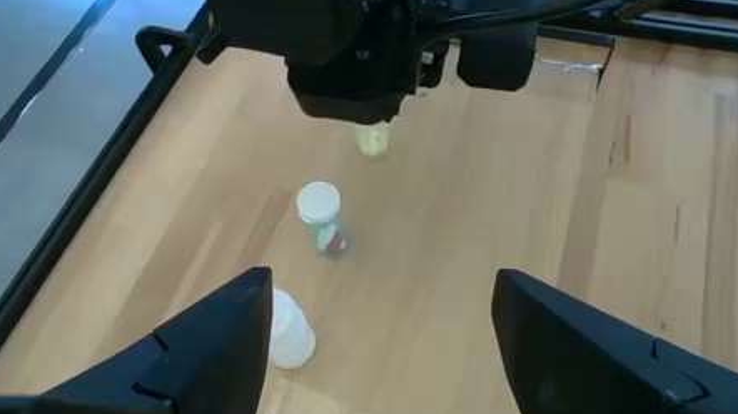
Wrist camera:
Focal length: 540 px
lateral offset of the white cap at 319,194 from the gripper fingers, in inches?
left by 0.8 inches
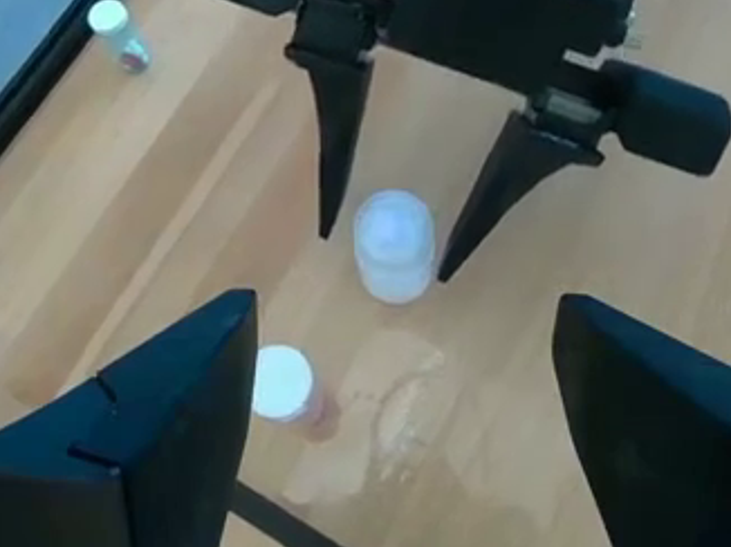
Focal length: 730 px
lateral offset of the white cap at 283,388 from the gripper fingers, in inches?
left by 1.3 inches
